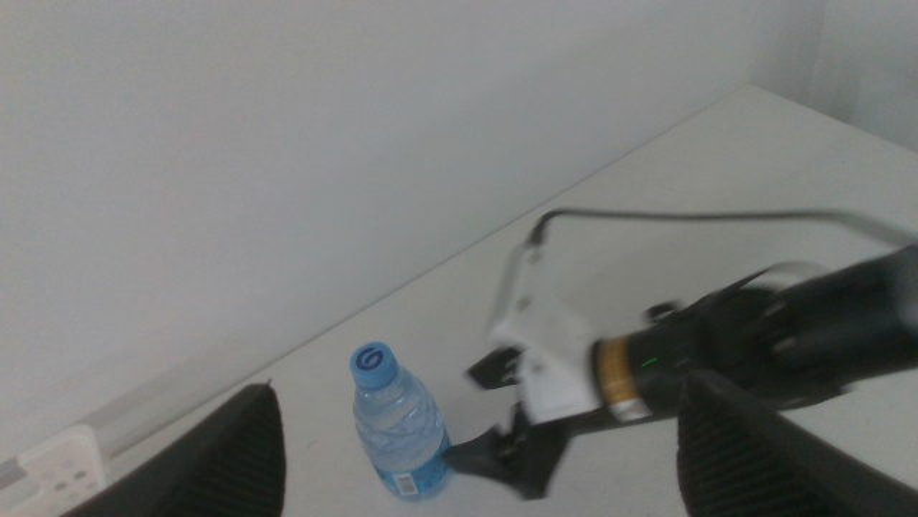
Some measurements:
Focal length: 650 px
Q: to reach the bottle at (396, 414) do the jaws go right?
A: No.
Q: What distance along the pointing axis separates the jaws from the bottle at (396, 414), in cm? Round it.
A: Roughly 30 centimetres ahead of the tips.
